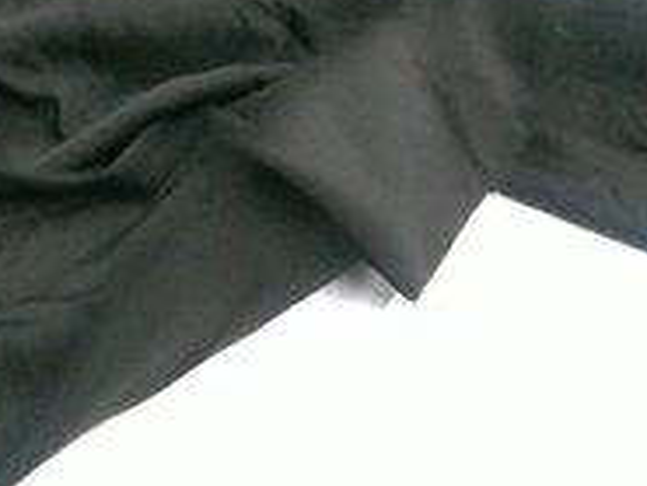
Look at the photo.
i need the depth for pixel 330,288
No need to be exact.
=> about 200 millimeters
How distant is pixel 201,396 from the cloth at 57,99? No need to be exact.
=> about 104 millimeters
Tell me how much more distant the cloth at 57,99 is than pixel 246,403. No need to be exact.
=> about 47 millimeters
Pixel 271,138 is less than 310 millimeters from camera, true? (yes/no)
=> yes
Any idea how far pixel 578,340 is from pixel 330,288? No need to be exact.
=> about 69 millimeters
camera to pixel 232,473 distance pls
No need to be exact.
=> about 161 millimeters
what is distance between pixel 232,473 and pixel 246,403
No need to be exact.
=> about 17 millimeters
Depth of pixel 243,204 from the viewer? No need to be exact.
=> about 204 millimeters
